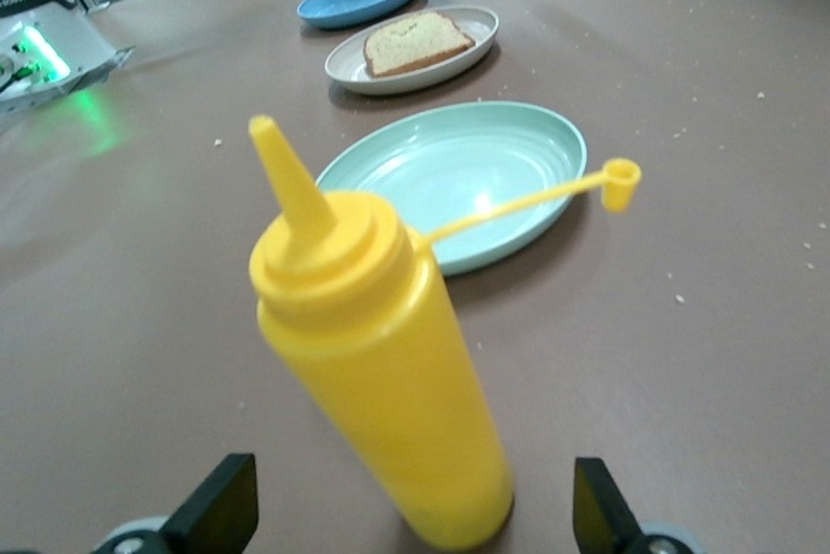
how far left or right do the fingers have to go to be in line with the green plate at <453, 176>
Right: 1.1 cm
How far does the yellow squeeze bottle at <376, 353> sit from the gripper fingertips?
Around 5.4 cm
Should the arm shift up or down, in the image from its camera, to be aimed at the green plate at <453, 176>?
Up
